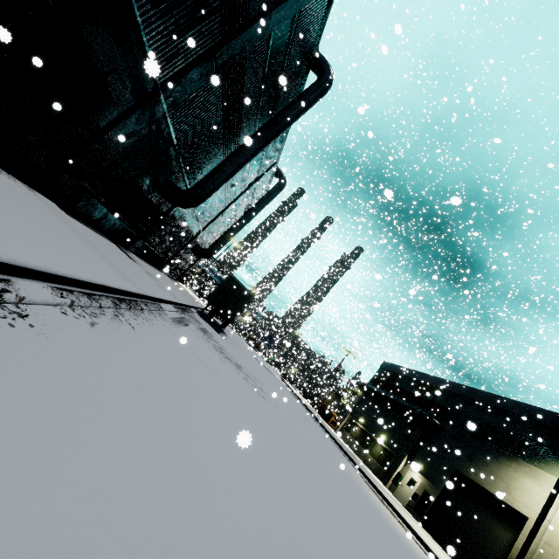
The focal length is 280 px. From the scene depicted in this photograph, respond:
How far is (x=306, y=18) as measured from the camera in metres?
12.9

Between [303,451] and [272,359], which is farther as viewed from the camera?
[272,359]

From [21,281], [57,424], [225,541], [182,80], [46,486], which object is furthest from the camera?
[182,80]

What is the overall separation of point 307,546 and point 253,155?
15.7 meters

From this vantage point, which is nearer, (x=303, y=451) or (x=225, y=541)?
(x=225, y=541)

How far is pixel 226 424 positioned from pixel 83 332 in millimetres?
3011

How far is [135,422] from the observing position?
3010 mm

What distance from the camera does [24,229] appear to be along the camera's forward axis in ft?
14.5

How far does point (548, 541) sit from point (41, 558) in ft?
73.9

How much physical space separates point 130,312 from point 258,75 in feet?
41.8

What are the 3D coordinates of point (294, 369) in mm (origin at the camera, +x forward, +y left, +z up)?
(65812, -3599, -21081)

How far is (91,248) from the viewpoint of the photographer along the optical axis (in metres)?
7.64

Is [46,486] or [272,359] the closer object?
[46,486]

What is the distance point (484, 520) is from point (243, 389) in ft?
61.8

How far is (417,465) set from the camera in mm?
5441

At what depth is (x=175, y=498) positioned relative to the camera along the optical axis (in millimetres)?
2502

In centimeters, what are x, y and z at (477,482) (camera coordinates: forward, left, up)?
(1847, -1307, -1342)

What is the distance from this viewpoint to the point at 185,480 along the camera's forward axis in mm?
2834

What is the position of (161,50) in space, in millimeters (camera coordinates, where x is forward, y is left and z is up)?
(8281, 3507, 6793)

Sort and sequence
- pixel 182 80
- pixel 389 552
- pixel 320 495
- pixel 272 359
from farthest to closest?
pixel 272 359, pixel 182 80, pixel 389 552, pixel 320 495

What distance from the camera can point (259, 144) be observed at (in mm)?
15266

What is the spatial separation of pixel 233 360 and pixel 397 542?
955 cm

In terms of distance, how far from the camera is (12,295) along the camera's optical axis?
2.95 m
